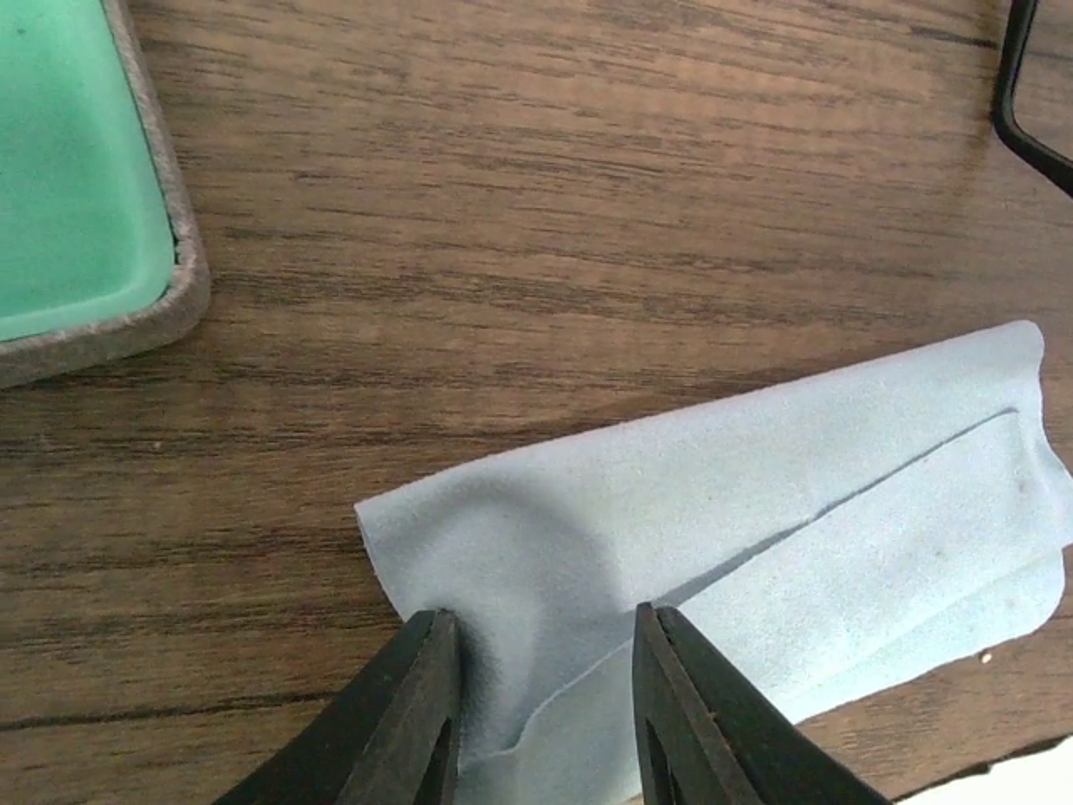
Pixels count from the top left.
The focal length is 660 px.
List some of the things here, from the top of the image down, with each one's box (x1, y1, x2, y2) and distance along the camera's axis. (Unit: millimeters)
black wire object: [991, 0, 1073, 198]; 137 mm
green plastic tray: [0, 0, 208, 387]; 90 mm
white cloth: [357, 322, 1073, 805]; 116 mm

